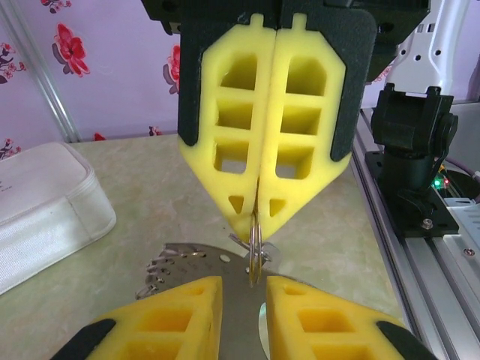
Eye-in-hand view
**Exercise: find the lateral displacement from the fingertips to the white box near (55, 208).
(1) left 10 inches
(2) right 10 inches**
(1)

**the depth at the white box?
(1) 25 inches
(2) 15 inches
(3) 70 inches
(4) 42 inches**
(2)

